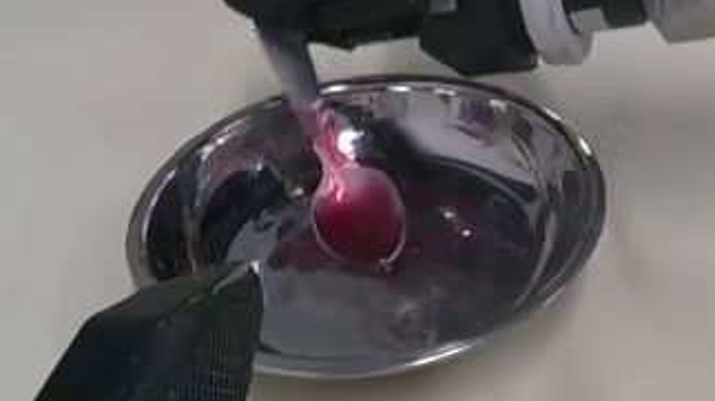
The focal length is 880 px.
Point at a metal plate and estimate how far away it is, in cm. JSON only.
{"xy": [501, 184], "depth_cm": 28.1}
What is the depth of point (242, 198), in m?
0.28
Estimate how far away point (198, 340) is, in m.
0.08
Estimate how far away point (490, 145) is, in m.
0.29
